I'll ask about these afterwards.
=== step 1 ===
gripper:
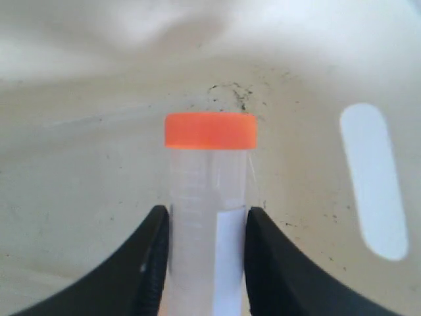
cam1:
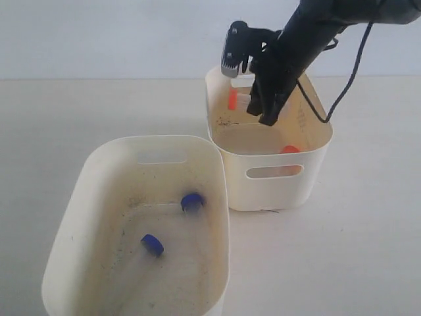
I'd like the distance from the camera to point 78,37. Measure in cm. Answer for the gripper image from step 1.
21.2 centimeters.
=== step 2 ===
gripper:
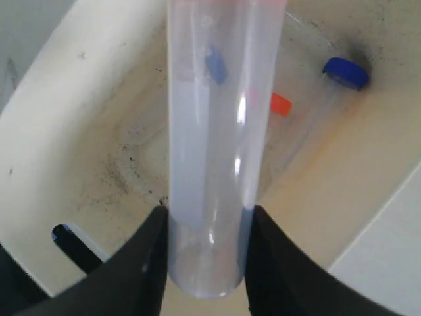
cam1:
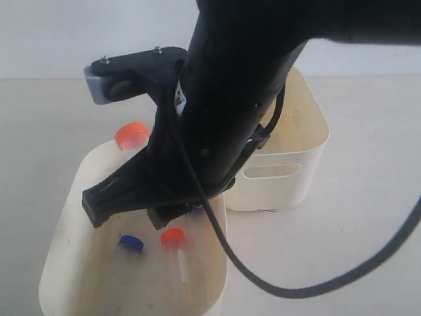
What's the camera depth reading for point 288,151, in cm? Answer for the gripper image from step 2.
28.7 centimeters.
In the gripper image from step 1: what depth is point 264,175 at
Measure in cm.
24.7 centimeters.
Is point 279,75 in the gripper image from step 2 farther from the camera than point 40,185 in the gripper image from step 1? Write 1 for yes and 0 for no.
1
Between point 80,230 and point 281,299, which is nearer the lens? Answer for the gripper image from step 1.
Point 281,299.
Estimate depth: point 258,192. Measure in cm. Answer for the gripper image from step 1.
24.6 centimeters.
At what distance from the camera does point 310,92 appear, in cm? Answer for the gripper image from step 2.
28.3 centimeters.
